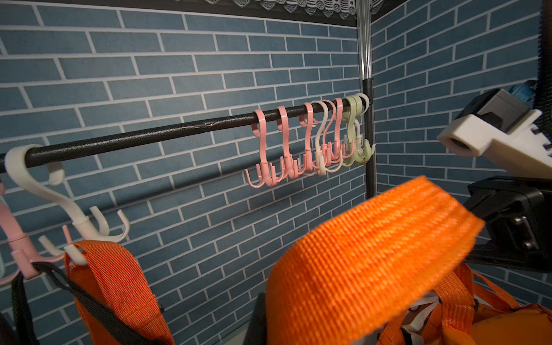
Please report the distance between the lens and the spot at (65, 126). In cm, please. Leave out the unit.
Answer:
38.0
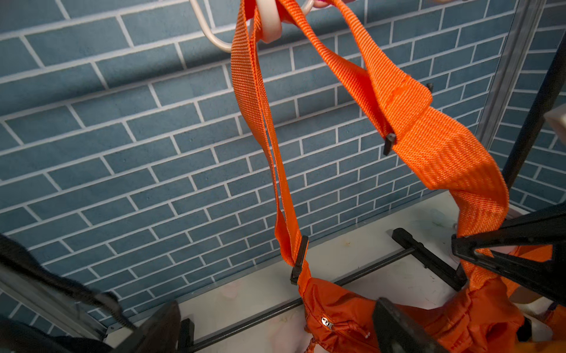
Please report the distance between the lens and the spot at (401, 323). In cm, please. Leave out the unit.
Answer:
7.3
